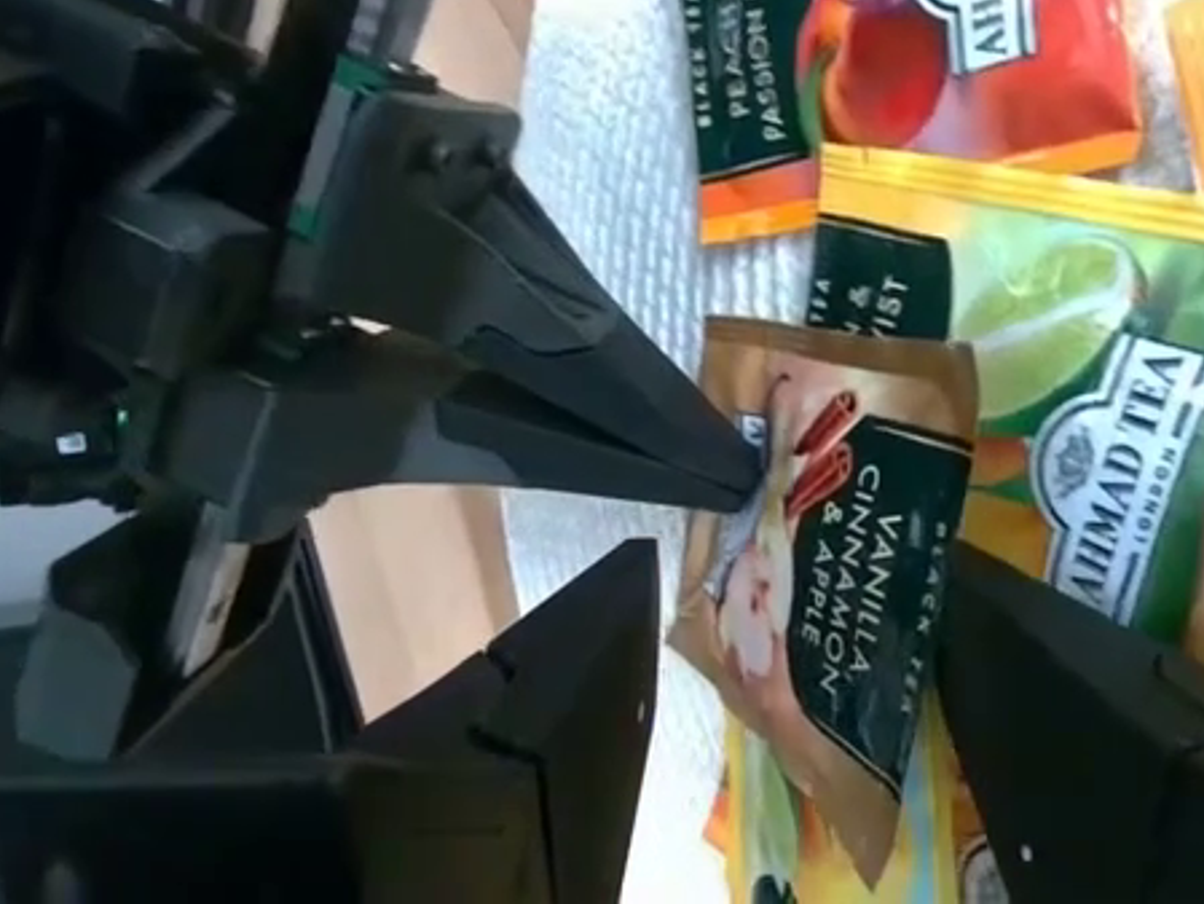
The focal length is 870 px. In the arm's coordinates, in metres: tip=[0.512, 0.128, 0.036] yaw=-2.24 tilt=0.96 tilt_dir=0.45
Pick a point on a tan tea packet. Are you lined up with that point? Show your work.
Tan tea packet: at (819, 567)
Spot straight below the gripper: (896, 561)
Offset right in the picture ≈ -0.015 m
Offset up in the picture ≈ -0.003 m
Picture right, in the arm's axes = (cos(yaw), sin(yaw)) = (cos(-2.24), sin(-2.24)) = (-0.620, -0.784)
Picture up, in the arm's axes = (-sin(yaw), cos(yaw)) = (0.784, -0.620)
Move = offset right × picture right + offset up × picture up = -0.015 × (-0.620, -0.784) + (-0.003) × (0.784, -0.620) = (0.007, 0.014) m
New position = tip + move = (0.512, 0.128) + (0.007, 0.014) = (0.519, 0.142) m
Distance to move = √(0.007² + 0.014²) = 0.016 m
Lined up (within 0.02 m)? 0.016 < 0.02, so yes
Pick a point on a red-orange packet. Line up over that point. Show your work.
Red-orange packet: at (937, 46)
Spot straight below the gripper: (896, 561)
Offset right in the picture ≈ 0.003 m
Offset up in the picture ≈ 0.072 m
Picture right, in the arm's axes = (cos(yaw), sin(yaw)) = (cos(-2.24), sin(-2.24)) = (-0.620, -0.784)
Picture up, in the arm's axes = (-sin(yaw), cos(yaw)) = (0.784, -0.620)
Move = offset right × picture right + offset up × picture up = 0.003 × (-0.620, -0.784) + 0.072 × (0.784, -0.620) = (0.055, -0.047) m
New position = tip + move = (0.512, 0.128) + (0.055, -0.047) = (0.567, 0.081) m
Distance to move = √(0.055² + (-0.047)²) = 0.072 m
Already lined up (within 0.02 m)? 0.072 ≥ 0.02, so no
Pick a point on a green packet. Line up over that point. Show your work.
Green packet: at (1157, 312)
Spot straight below the gripper: (896, 561)
Offset right in the picture ≈ 0.032 m
Offset up in the picture ≈ 0.032 m
Picture right, in the arm's axes = (cos(yaw), sin(yaw)) = (cos(-2.24), sin(-2.24)) = (-0.620, -0.784)
Picture up, in the arm's axes = (-sin(yaw), cos(yaw)) = (0.784, -0.620)
Move = offset right × picture right + offset up × picture up = 0.032 × (-0.620, -0.784) + 0.032 × (0.784, -0.620) = (0.005, -0.045) m
New position = tip + move = (0.512, 0.128) + (0.005, -0.045) = (0.517, 0.083) m
Distance to move = √(0.005² + (-0.045)²) = 0.045 m
Already lined up (within 0.02 m)? 0.045 ≥ 0.02, so no
